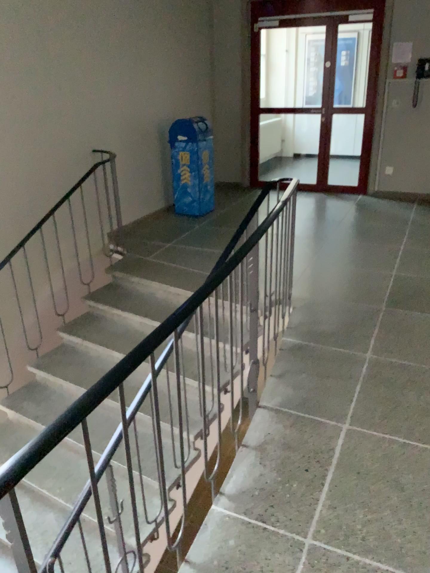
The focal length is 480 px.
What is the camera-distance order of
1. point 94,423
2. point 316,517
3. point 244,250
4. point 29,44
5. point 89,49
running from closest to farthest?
point 316,517 < point 244,250 < point 94,423 < point 29,44 < point 89,49

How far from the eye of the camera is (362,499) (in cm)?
189

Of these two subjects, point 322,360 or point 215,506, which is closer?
point 215,506

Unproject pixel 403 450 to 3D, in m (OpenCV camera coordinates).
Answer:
(0.84, 0.75, 2.13)

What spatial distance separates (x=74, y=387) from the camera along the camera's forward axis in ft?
12.2

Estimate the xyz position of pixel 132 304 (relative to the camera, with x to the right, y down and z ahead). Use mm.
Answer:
(-690, 204, 4035)

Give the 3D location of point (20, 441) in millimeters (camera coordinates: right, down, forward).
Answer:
(-1416, 1174, 3498)

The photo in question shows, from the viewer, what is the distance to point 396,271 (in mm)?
4020

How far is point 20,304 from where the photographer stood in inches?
157

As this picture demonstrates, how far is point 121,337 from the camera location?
3.94 m

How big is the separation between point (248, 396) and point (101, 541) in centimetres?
115

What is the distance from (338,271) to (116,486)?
8.00ft

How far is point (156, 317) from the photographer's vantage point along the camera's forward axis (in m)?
3.90

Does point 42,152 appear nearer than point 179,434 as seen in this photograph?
No

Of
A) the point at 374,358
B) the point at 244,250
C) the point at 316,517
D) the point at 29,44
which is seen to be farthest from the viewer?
the point at 29,44

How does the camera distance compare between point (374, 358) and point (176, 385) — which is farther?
point (374, 358)

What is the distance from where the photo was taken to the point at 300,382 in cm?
262

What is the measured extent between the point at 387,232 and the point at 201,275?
212 cm

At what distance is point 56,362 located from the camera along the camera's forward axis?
154 inches

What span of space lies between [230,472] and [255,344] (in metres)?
0.59

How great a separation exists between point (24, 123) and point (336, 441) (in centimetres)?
327

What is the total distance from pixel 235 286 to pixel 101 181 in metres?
2.67

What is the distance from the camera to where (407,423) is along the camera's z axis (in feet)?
7.50
